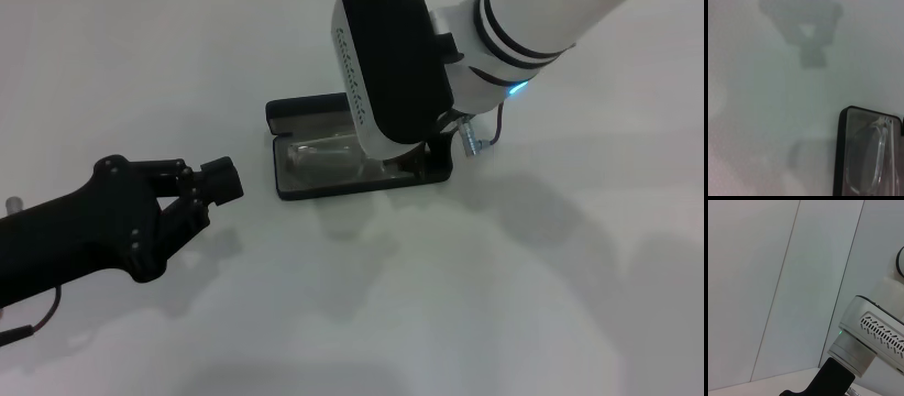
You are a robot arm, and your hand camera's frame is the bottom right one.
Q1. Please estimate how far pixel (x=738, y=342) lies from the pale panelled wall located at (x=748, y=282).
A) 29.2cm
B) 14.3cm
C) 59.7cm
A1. B

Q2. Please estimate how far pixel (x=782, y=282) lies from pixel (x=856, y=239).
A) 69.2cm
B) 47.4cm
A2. B

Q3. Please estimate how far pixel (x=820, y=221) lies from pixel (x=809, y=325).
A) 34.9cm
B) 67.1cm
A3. A

